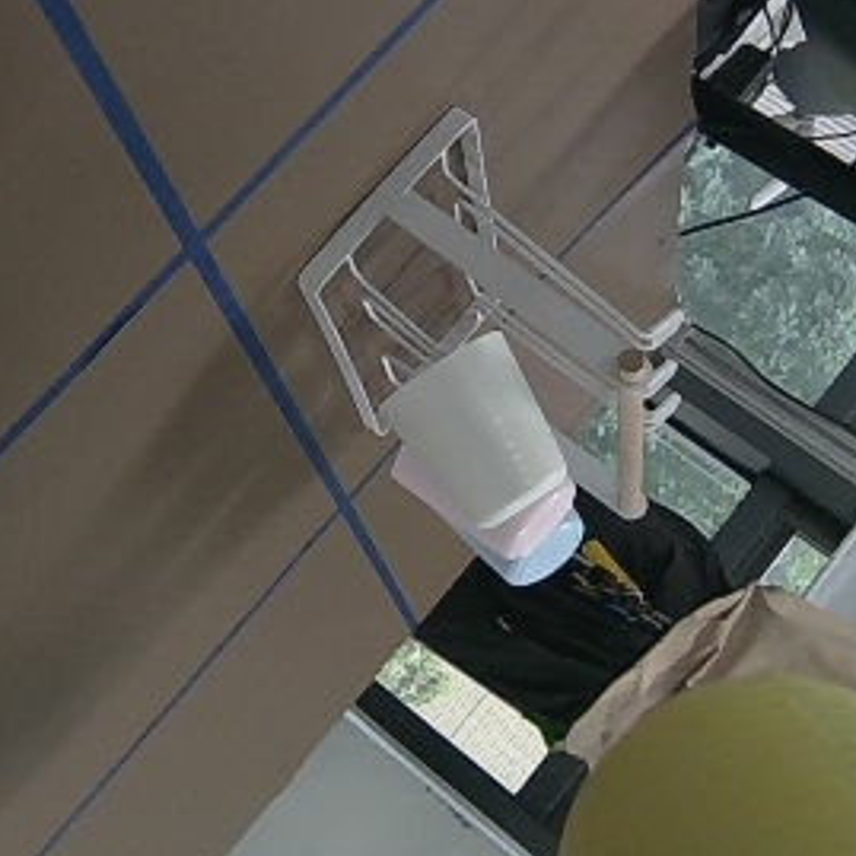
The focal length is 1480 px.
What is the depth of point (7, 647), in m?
0.75
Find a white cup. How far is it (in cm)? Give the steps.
Location: (466, 418)
Opposite edges: (436, 365), (525, 508)
Size in the image = √((525 − 436)² + (508 − 365)²) = 168 px
Actual size ≈ 8.4 cm
Distance = focal length × actual size ÷ size in the image = 1480 × 8.4 ÷ 168 = 74.0 cm
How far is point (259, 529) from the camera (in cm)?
92.5
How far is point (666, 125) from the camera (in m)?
1.10
